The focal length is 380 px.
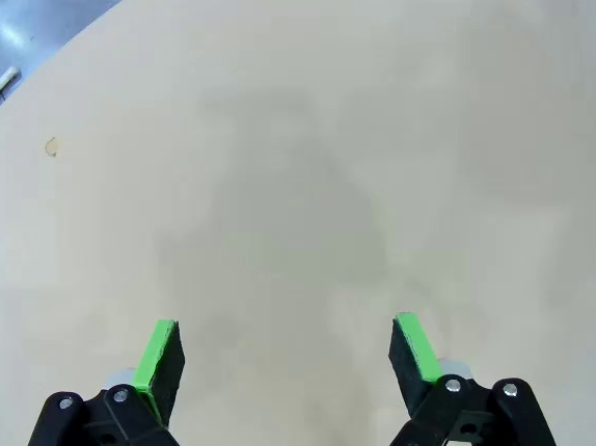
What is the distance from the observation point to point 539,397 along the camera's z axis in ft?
0.744

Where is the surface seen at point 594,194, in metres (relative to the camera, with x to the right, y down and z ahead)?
(0.244, -0.023, 0.240)

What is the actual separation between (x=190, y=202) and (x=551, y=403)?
324 mm

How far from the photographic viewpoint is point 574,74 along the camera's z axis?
253 millimetres

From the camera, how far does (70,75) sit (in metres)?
0.290

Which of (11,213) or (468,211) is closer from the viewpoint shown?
(468,211)

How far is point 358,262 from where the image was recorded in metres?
0.250

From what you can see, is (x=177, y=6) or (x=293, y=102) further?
(x=177, y=6)

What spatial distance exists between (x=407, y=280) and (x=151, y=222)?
18.9cm

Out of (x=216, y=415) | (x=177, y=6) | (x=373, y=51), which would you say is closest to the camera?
(x=216, y=415)

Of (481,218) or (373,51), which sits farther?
(373,51)

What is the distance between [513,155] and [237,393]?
269 mm

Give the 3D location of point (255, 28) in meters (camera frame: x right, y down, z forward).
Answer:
(-0.033, -0.159, 0.278)

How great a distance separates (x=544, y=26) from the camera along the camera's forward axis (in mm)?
260

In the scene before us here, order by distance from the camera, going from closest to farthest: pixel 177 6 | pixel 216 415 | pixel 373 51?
pixel 216 415
pixel 373 51
pixel 177 6

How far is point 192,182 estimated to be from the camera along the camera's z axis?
26.6 cm

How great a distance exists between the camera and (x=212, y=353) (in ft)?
0.824

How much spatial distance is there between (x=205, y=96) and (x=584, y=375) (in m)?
0.381

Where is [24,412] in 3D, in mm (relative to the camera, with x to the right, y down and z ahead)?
(-259, 182, 257)

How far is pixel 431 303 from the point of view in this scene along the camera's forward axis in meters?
0.243

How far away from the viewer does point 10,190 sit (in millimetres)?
282

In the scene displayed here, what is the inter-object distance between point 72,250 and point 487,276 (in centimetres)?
32.0

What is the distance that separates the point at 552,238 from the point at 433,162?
112 mm
